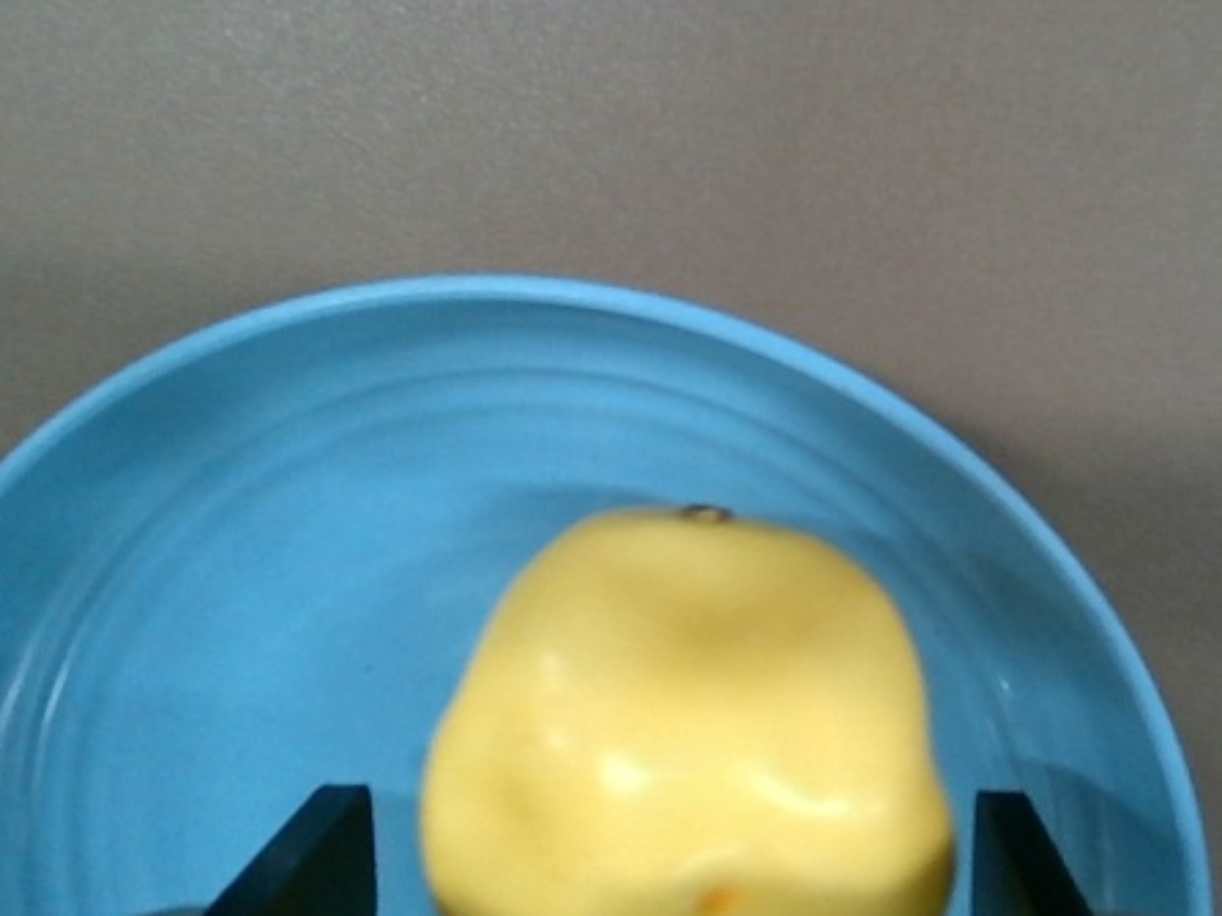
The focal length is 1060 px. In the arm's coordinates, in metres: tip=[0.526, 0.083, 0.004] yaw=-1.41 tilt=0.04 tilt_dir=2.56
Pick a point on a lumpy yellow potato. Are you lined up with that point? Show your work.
Lumpy yellow potato: at (690, 799)
Where the gripper would land: (683, 818)
Error right in the image ≈ 0.004 m
Error up in the image ≈ 0.020 m
Image right, in the arm's axes = (cos(yaw), sin(yaw)) = (cos(-1.41), sin(-1.41)) = (0.160, -0.987)
Image up, in the arm's axes = (-sin(yaw), cos(yaw)) = (0.987, 0.160)
Move = error right × image right + error up × image up = 0.004 × (0.160, -0.987) + 0.020 × (0.987, 0.160) = (0.020, -0.001) m
New position = tip + move = (0.526, 0.083) + (0.020, -0.001) = (0.546, 0.082) m
Distance to move = √(0.020² + (-0.001)²) = 0.02002 m
Lined up (within 0.02 m)? 0.02002 ≥ 0.02, so no
